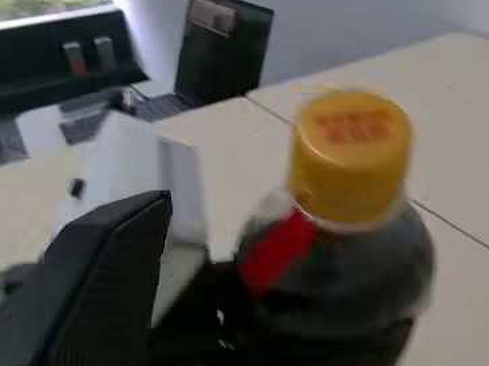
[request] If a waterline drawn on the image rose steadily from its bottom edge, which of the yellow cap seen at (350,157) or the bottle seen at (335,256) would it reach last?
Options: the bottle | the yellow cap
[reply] the yellow cap
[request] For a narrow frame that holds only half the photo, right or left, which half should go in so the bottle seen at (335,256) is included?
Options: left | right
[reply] right
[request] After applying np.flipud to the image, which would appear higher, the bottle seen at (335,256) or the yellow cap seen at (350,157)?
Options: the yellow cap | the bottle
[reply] the bottle
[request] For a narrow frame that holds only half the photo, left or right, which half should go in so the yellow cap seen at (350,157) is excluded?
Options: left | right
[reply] left
